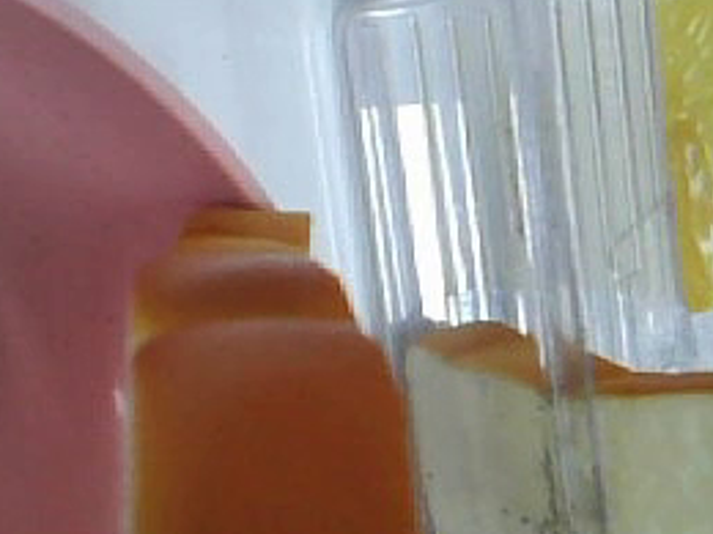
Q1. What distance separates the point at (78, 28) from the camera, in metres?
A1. 0.18m or so.

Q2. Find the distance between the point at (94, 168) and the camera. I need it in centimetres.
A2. 20cm, roughly.

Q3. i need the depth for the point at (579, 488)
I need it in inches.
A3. Looks like 9in.

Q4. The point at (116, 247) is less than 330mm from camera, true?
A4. yep

